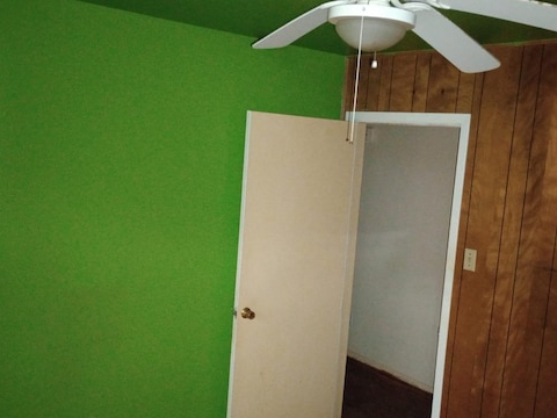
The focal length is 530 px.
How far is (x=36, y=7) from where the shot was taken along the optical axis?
2087mm

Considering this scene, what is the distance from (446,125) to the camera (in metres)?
2.66

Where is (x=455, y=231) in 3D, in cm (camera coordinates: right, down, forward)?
(89, 11, 263)

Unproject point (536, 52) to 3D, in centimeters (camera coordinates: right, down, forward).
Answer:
(115, -70, 232)

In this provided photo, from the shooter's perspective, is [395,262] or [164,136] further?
[395,262]

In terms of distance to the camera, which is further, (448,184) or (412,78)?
(448,184)

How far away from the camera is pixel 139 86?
2.37 m

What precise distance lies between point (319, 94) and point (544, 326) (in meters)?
1.66

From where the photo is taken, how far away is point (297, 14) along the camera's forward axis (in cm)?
207

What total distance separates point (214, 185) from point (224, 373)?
1.04 m

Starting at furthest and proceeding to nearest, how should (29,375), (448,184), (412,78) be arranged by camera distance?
(448,184), (412,78), (29,375)

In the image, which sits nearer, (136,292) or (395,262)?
(136,292)

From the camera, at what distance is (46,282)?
7.42 feet

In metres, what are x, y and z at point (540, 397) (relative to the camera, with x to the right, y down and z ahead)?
(1.21, 0.87, 2.40)

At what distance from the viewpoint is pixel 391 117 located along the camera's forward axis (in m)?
2.88

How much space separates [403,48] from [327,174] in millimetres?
763

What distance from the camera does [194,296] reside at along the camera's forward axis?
271 cm

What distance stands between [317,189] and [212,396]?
1257mm

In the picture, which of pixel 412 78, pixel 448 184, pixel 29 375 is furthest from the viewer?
pixel 448 184

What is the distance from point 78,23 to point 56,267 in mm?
1018

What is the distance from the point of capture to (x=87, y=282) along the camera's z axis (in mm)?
2363

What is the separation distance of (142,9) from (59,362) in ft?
5.15

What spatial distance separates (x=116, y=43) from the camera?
229 cm
